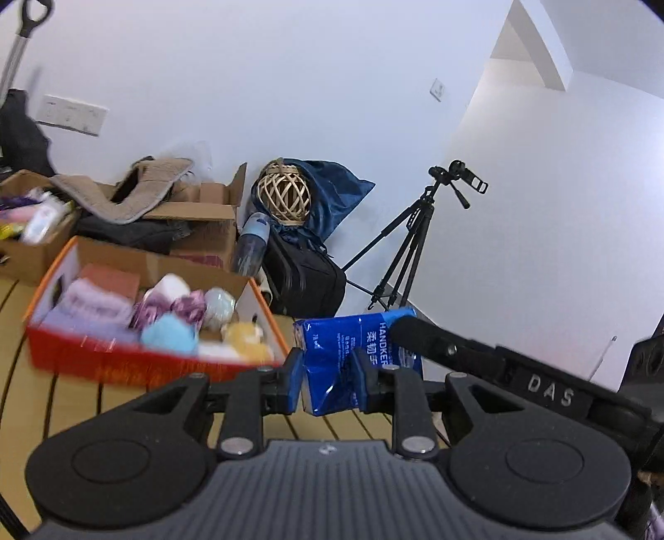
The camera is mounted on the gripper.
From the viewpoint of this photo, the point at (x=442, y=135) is 130.0 centimetres away.
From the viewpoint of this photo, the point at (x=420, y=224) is 107.3 centimetres away.
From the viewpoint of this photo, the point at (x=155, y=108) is 73.5 centimetres away.
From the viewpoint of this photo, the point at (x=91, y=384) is 25.4 centimetres away.
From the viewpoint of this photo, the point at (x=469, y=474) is 4.6 centimetres away.
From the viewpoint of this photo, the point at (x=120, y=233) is 44.2 centimetres away.
